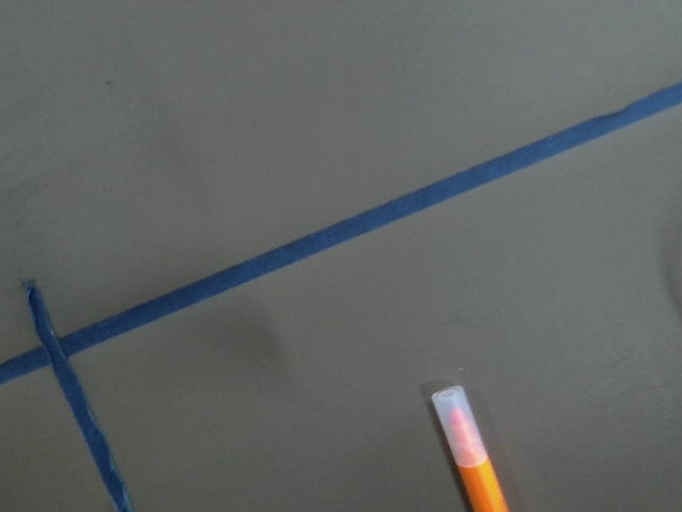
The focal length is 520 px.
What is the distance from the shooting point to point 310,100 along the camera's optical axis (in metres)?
0.255

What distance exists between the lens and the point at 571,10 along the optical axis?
25.7 centimetres

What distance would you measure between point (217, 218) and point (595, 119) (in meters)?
0.194

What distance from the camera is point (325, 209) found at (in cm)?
25.6

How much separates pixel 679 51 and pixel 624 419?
0.615ft

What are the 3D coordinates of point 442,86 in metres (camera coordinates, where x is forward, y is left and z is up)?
(0.256, -0.050, 0.084)

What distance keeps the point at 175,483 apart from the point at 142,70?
20.4cm

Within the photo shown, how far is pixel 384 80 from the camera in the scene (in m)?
0.255

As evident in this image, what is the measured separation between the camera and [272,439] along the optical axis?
258 millimetres

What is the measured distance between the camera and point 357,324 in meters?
0.258

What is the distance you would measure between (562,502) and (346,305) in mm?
150

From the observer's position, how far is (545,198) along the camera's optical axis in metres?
0.258

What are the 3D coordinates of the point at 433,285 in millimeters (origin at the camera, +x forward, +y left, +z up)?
(258, -46, -15)

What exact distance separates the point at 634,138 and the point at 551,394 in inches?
5.33

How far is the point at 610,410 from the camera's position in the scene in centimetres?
26.2

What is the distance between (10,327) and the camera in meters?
0.254

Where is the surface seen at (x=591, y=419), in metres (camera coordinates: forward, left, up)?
(0.261, -0.127, -0.083)
